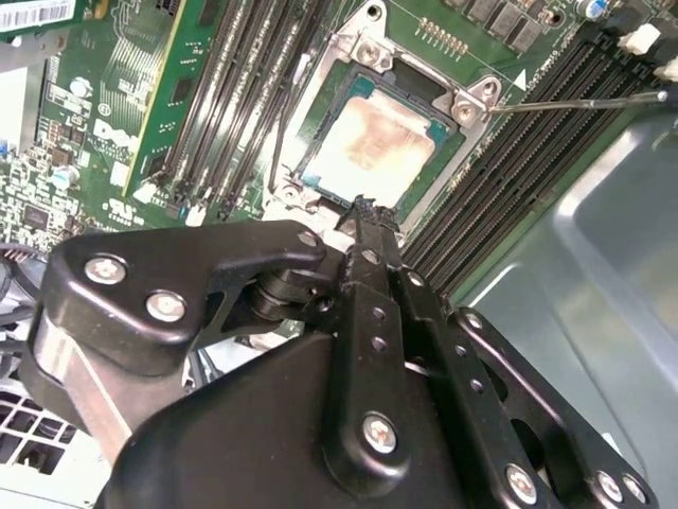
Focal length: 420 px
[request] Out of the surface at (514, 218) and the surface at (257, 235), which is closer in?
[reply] The surface at (257, 235)
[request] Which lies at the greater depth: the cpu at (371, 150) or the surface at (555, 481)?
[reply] The cpu at (371, 150)
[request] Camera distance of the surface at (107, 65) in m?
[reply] 0.169m
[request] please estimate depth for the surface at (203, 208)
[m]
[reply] 0.191m
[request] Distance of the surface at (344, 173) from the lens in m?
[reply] 0.186m
